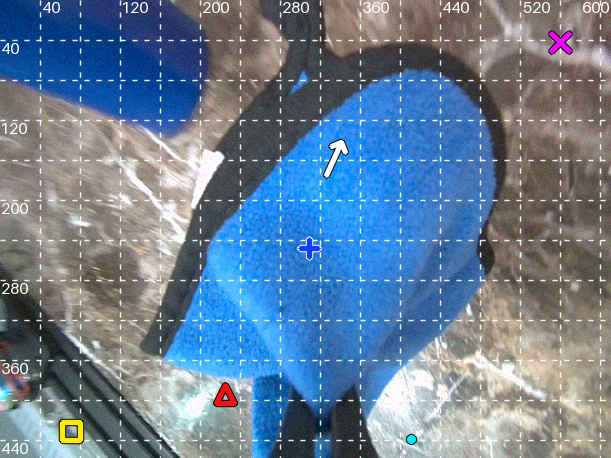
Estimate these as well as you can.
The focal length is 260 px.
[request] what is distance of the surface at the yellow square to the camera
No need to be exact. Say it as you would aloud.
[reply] twenty-nine centimetres
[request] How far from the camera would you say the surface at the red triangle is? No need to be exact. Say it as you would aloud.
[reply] twenty-two centimetres
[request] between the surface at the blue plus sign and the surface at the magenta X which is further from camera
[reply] the surface at the magenta X
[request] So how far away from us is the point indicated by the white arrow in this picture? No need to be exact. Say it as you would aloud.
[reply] seven centimetres
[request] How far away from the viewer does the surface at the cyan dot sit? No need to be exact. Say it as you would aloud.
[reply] seventeen centimetres
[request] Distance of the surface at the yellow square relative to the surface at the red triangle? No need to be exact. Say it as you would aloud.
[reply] twenty centimetres
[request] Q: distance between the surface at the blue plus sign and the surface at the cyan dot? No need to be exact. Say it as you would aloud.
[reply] eighteen centimetres
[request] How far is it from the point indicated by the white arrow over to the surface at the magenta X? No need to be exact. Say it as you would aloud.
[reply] seventeen centimetres
